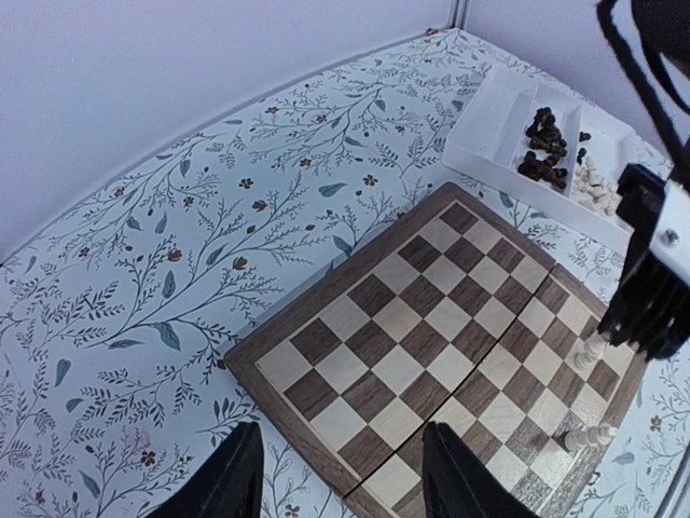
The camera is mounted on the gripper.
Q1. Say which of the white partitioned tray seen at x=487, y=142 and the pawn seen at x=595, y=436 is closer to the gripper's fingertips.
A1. the pawn

